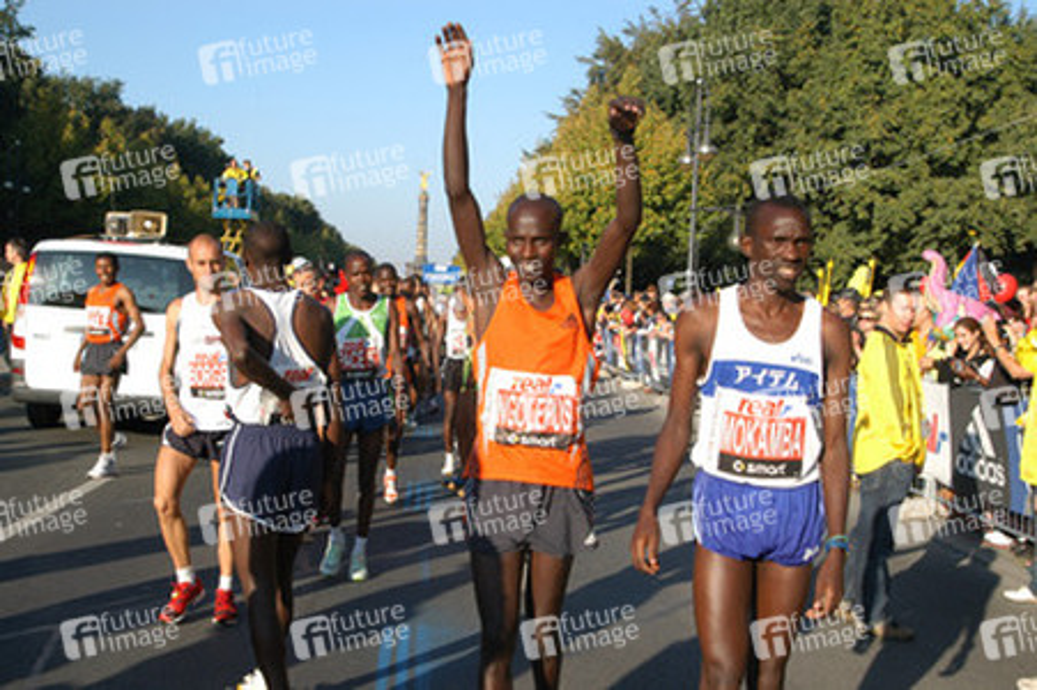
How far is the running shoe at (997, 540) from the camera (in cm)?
945.4
